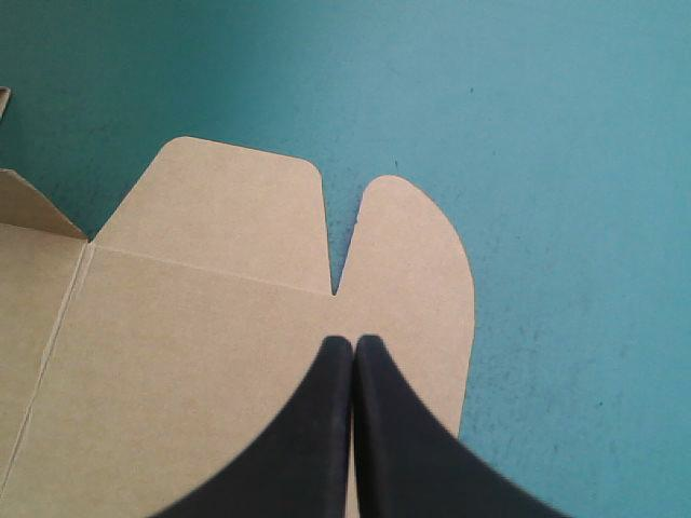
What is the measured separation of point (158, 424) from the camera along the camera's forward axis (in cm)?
36.0

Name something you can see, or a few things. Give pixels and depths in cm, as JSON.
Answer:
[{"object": "notch", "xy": [336, 283], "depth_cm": 38.7}, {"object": "lid panel", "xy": [194, 357], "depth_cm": 37.2}]

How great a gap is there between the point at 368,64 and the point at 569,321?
0.250m

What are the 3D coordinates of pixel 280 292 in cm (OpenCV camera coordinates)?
(-4.6, 4.3, 38.4)

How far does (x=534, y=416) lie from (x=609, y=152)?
208mm

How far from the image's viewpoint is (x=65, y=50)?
0.434m

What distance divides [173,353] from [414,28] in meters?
0.317

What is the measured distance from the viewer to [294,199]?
40.3 centimetres

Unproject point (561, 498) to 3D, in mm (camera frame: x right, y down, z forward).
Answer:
(142, 172, 351)

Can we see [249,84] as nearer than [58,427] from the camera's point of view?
No

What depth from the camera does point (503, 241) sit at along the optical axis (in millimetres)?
396

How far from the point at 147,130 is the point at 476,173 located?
0.842ft

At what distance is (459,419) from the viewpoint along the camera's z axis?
363 mm

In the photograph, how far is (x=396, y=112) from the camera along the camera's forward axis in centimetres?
42.3

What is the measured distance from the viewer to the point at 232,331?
37.7 centimetres

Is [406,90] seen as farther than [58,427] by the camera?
Yes

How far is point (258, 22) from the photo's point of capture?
0.443m
